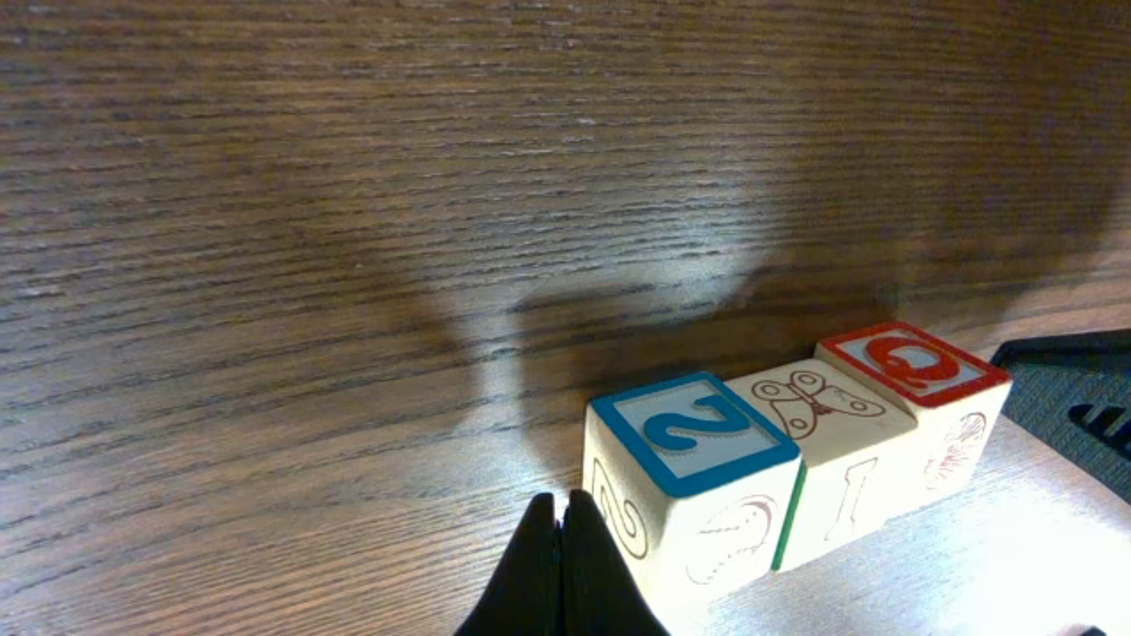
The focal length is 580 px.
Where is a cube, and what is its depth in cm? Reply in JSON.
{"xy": [690, 474], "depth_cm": 9.8}
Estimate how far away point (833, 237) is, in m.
0.126
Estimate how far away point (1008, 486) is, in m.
0.234
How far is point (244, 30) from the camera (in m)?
0.068
